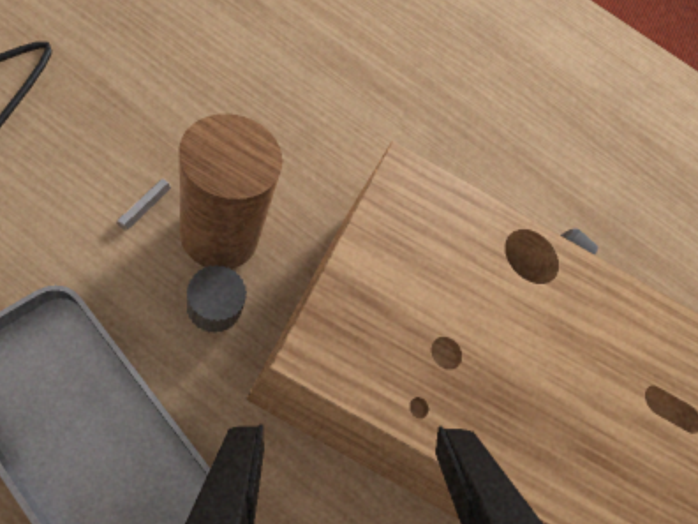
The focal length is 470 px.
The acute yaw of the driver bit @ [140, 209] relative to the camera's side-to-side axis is 59°.
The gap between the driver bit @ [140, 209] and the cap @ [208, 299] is 4.0 cm.
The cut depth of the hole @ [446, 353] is 0.4 cm.
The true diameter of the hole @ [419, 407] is 0.7 cm.
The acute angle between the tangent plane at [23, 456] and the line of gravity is 90°.
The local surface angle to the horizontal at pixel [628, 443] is 0°.
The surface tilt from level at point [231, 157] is 0°.
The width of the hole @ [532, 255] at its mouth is 2.4 cm.
